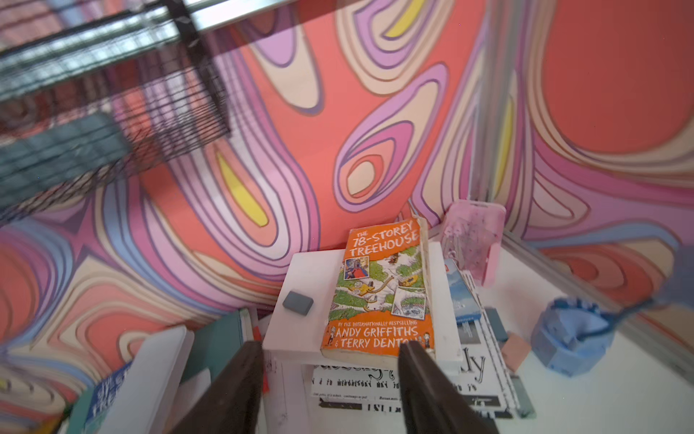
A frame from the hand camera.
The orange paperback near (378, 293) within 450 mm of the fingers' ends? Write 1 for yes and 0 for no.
1
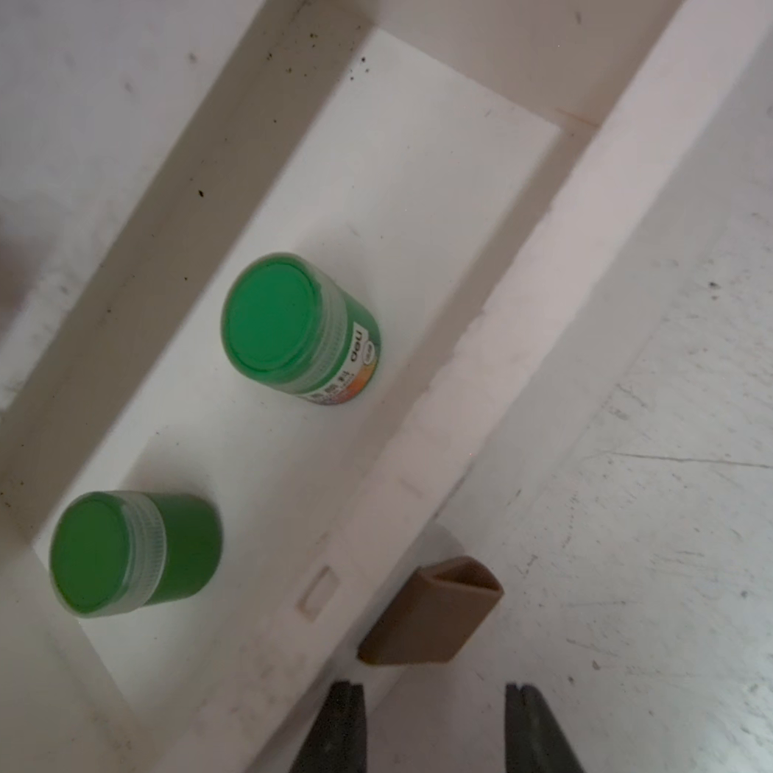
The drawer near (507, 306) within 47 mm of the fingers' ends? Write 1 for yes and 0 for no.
0
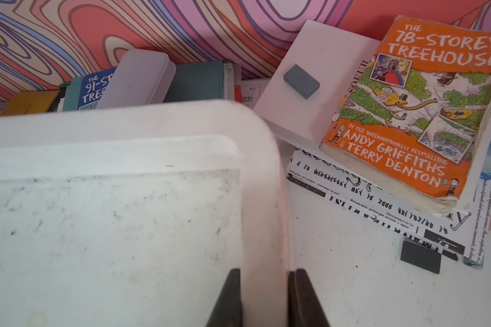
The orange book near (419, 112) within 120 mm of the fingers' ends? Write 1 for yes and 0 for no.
0
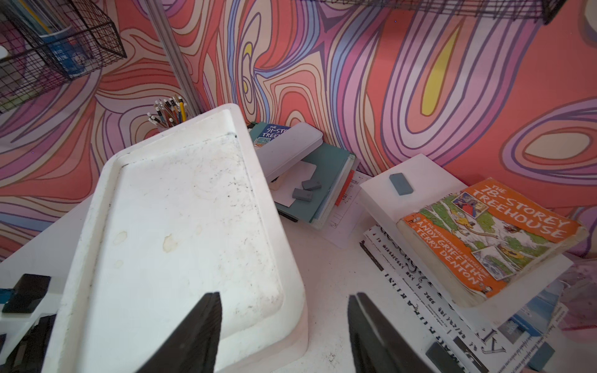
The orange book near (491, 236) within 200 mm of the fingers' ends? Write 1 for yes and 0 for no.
0
